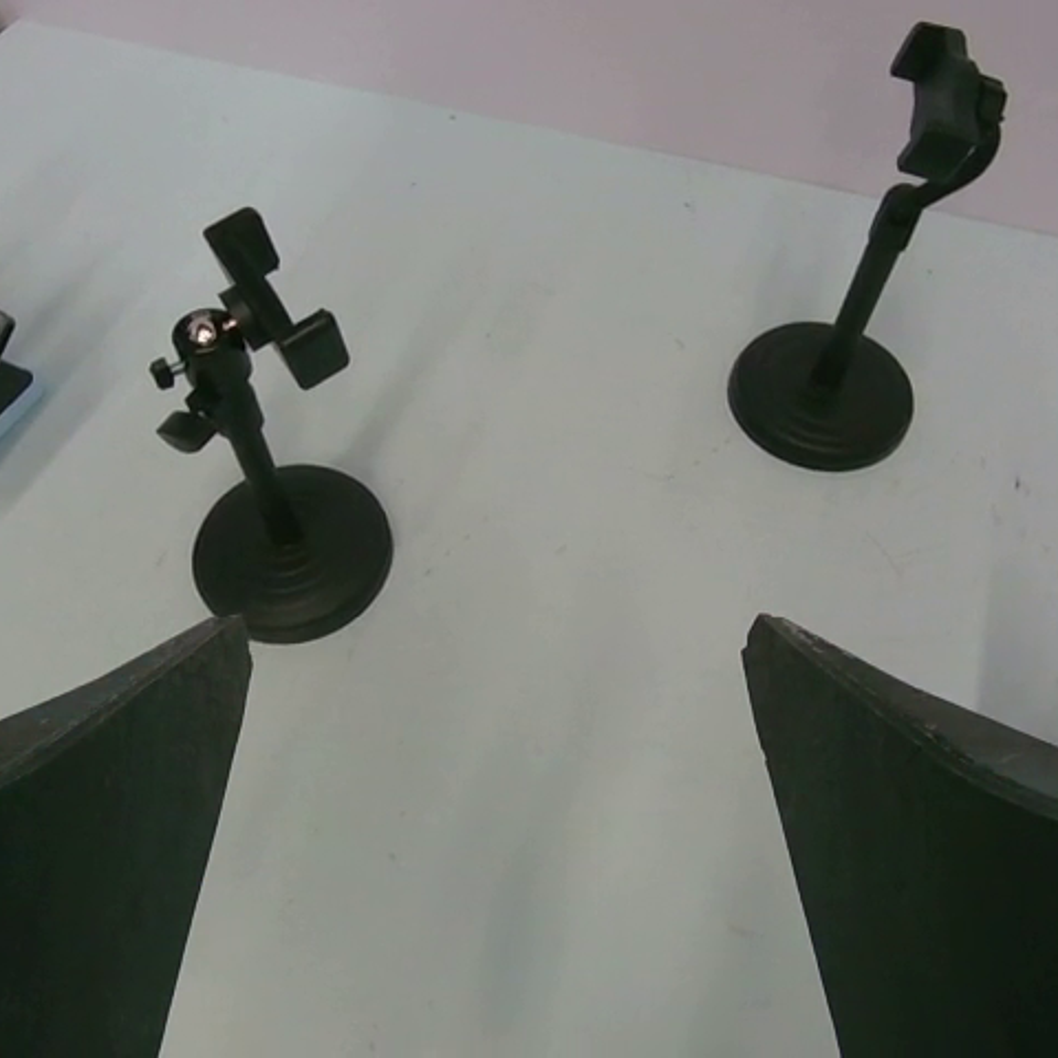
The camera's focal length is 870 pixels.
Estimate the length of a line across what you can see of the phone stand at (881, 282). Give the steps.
Actual size ~ 21.9 cm
Edges: (787, 461), (990, 77)
Size in the image = sqrt((990 - 787)**2 + (461 - 77)**2) = 434 px
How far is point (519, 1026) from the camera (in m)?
0.370
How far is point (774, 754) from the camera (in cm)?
13.3
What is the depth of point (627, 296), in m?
0.598
